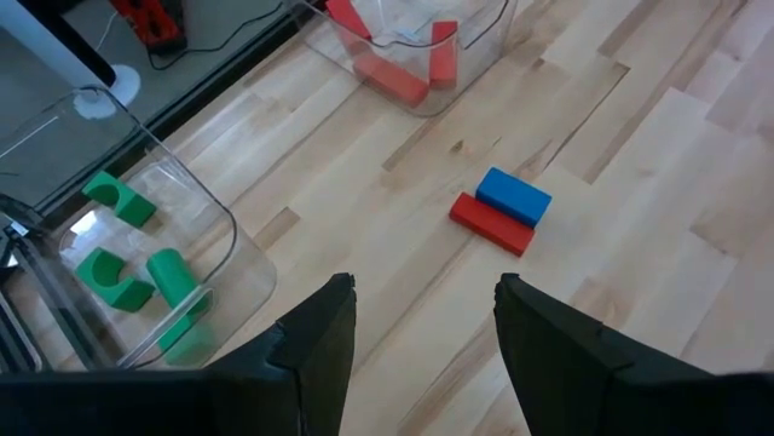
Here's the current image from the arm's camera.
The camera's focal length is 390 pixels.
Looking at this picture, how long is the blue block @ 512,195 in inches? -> 2.4 inches
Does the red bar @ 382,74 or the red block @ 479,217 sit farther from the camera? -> the red bar
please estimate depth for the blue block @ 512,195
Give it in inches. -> 13.7 inches
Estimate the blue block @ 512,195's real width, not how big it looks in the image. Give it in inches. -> 1.3 inches
